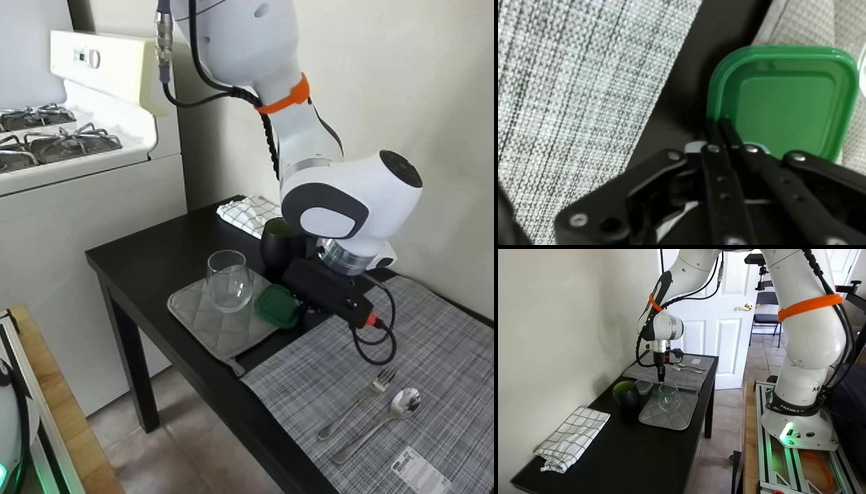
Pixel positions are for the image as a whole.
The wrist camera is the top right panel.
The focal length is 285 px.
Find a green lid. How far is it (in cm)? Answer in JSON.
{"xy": [785, 101], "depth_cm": 16.6}
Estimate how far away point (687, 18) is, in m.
0.14
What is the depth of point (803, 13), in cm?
15.8
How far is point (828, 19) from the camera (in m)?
0.17
